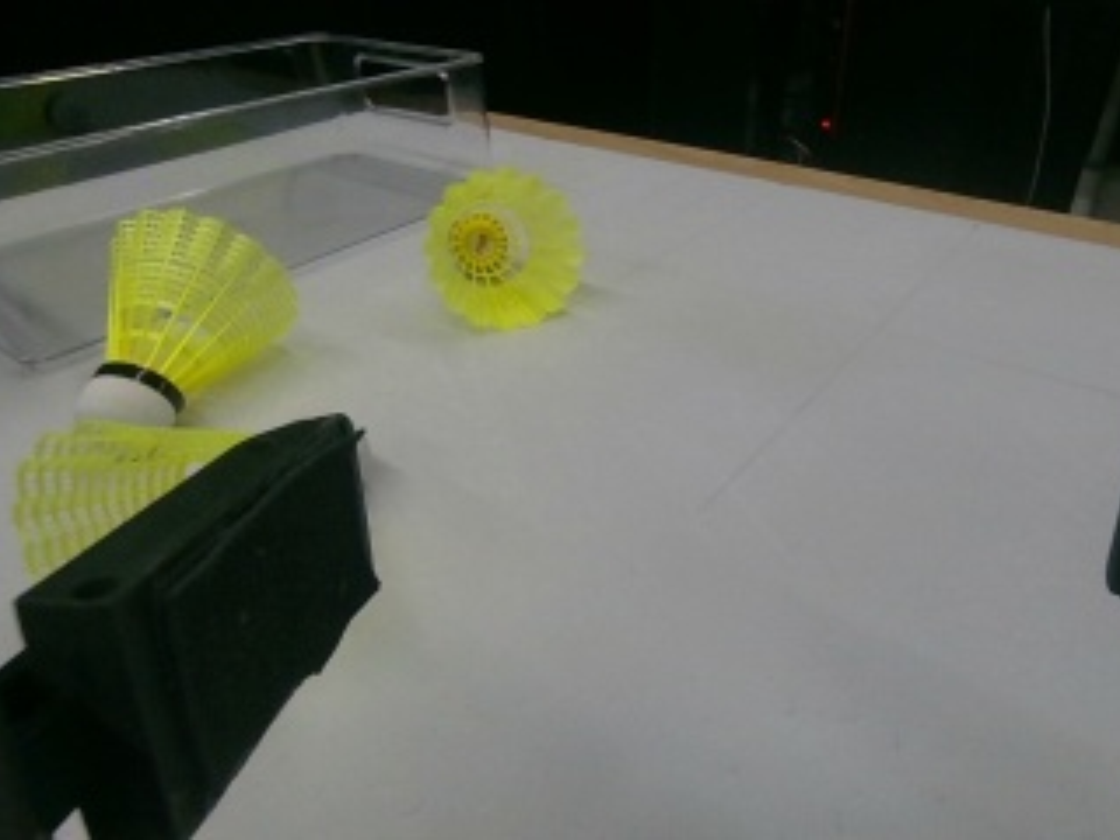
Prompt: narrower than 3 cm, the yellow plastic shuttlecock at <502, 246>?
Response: Nope.

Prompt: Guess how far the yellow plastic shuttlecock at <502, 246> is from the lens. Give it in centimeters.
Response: 32.9 cm.

